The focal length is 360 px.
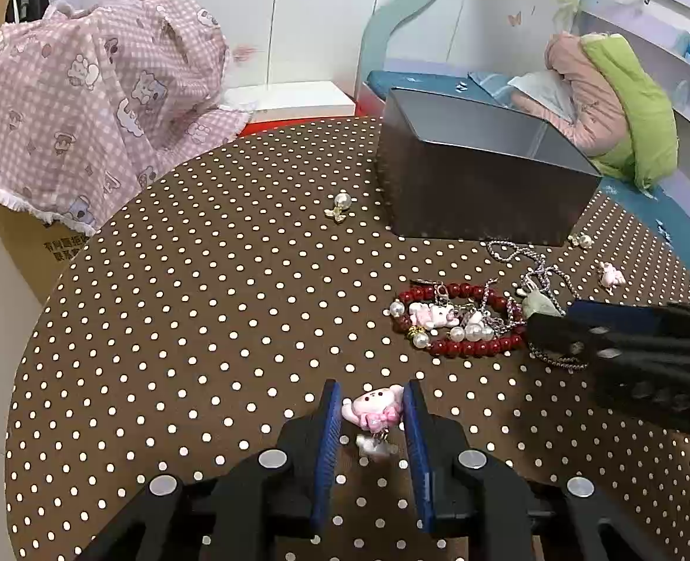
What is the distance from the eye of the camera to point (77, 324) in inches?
6.18

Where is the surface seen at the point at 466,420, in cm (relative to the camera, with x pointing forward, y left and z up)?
(14.7, -5.4, -6.3)

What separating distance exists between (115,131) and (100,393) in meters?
0.617

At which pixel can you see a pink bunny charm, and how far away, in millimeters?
(374, 404), 119 millimeters

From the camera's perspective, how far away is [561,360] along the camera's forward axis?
170 mm

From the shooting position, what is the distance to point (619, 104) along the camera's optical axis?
879 mm

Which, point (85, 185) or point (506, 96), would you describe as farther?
point (506, 96)

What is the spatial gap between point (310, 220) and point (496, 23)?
1729 millimetres

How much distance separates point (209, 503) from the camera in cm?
6.2

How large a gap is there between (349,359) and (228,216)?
4.95 inches

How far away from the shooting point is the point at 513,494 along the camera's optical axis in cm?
5.6

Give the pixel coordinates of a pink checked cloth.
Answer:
(88,97)

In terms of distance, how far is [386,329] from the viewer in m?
0.178

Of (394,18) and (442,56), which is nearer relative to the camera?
(394,18)

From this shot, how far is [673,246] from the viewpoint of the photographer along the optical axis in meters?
0.826

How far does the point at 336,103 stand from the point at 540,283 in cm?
114.4

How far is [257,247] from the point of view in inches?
8.16

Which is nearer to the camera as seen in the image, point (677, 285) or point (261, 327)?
point (261, 327)

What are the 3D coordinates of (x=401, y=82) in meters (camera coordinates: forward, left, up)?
(1.290, -0.212, 0.805)
